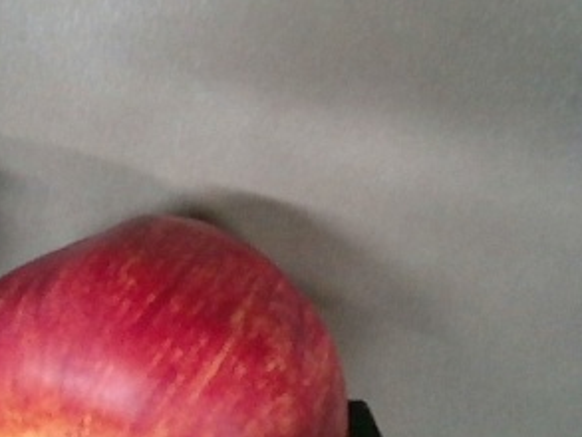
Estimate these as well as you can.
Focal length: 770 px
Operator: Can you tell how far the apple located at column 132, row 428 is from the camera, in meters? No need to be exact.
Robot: 0.11
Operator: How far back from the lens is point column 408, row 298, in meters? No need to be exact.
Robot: 0.17
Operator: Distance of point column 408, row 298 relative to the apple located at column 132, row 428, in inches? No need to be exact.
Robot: 3
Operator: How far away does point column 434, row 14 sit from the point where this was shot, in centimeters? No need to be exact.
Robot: 15
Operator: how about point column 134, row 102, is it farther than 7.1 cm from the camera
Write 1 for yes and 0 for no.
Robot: 1
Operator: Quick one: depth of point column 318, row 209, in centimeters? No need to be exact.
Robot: 16
